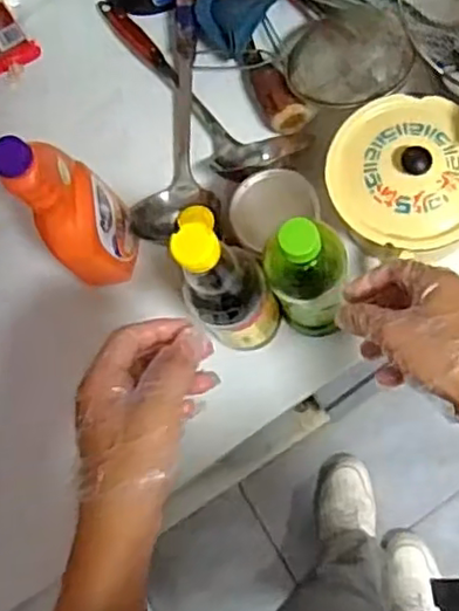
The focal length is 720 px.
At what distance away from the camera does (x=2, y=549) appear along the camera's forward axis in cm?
76.3

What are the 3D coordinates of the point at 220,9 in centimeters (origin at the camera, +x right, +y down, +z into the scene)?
(-1.0, -32.2, 75.6)

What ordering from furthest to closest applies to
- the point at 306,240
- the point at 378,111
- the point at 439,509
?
the point at 439,509
the point at 378,111
the point at 306,240

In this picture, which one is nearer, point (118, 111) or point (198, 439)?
point (198, 439)

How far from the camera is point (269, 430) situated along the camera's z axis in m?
1.497

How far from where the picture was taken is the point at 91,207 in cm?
65.7

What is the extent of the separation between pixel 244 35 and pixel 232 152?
0.455 feet

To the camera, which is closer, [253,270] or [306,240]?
[306,240]

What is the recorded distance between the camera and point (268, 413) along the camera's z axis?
2.325 ft

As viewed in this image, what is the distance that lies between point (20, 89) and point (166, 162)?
20.4 cm

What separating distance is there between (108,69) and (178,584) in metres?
1.017

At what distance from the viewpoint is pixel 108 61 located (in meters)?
0.826

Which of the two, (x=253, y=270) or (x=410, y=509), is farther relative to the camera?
(x=410, y=509)

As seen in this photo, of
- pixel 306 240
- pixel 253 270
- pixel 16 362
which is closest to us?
pixel 306 240

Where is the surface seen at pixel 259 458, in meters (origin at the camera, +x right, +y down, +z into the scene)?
(0.062, 0.298, 1.494)

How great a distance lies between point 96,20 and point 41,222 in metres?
0.336

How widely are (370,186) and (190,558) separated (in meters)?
1.039

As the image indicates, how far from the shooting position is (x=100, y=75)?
0.829 metres

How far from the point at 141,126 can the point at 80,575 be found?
0.515m

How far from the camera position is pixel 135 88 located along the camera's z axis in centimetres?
81.5

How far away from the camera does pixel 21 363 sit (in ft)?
2.571

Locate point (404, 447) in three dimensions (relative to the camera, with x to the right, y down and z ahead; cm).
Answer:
(34.7, 27.6, 146.1)

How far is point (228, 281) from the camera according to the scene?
21.72 inches
